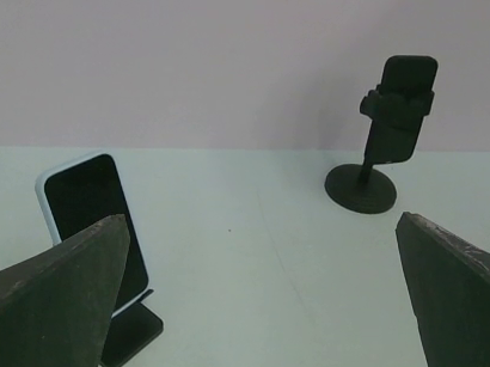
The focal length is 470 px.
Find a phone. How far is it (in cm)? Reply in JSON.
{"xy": [79, 191], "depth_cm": 39.9}
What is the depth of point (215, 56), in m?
0.694
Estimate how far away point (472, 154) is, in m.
0.888
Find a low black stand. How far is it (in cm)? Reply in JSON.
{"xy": [357, 188], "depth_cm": 71.8}
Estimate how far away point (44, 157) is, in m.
0.699
